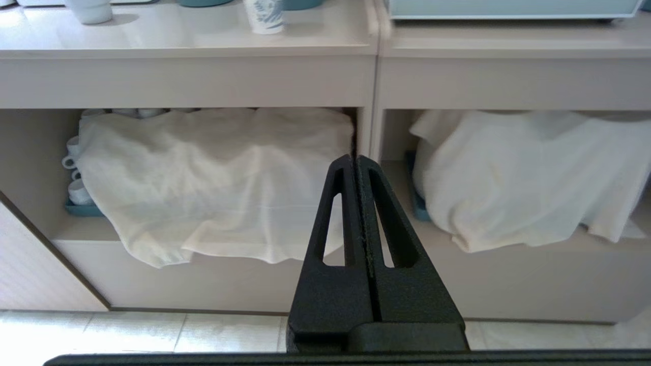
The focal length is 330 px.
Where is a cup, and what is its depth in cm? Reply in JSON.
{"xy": [258, 16], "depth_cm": 51.0}
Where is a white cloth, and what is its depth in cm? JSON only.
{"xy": [204, 178], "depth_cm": 80.2}
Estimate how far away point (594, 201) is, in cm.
78.8
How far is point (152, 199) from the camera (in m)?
0.84
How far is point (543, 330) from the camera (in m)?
1.05
